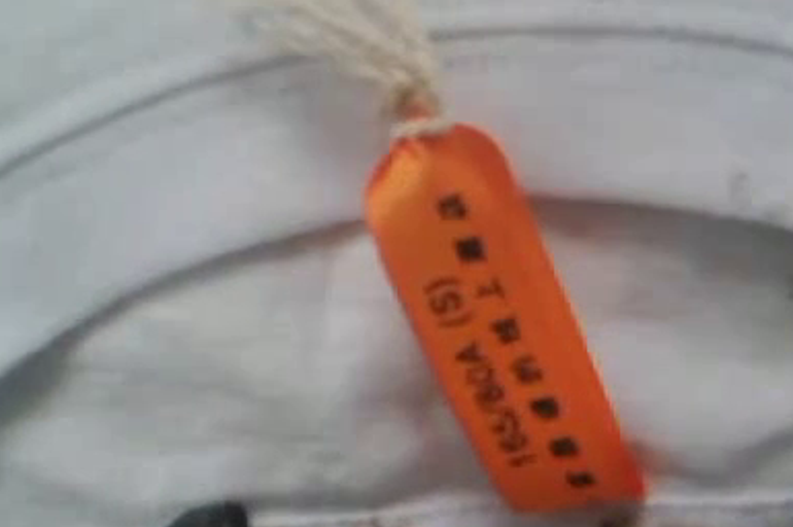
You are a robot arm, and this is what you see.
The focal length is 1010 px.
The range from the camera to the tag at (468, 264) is 10 centimeters.
